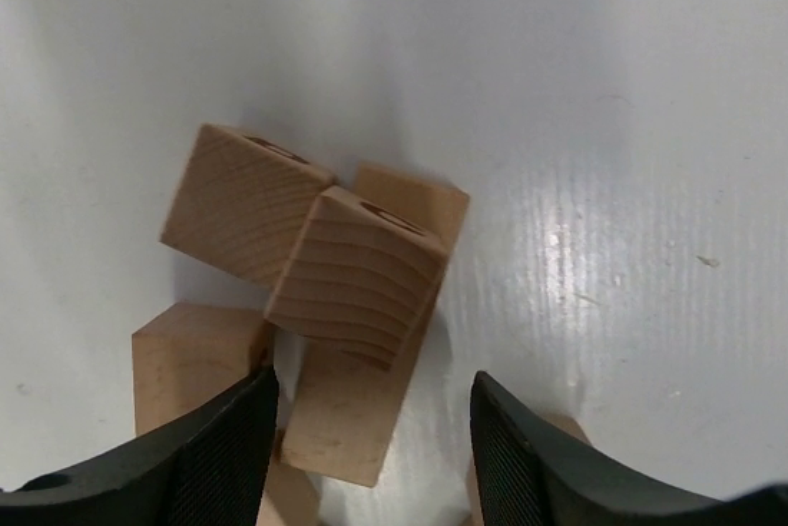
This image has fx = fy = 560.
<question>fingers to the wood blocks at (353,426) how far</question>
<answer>0.7 in</answer>
